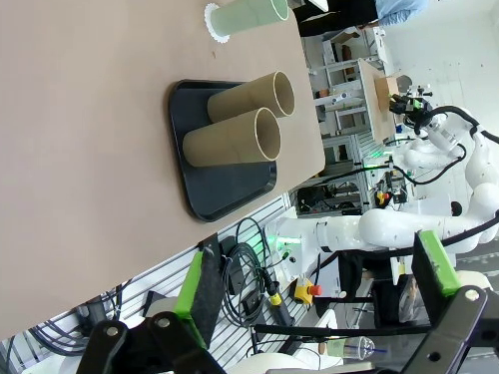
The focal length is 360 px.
* **width across the tan cup near (x=246, y=138):** 8cm.
* **the tan cup near (x=246, y=138) longest dimension:** 17cm.
* **distance from camera to the tan cup near (x=246, y=138):** 55cm.
* **the mint cup near (x=261, y=7) distance from viewpoint:** 70cm.
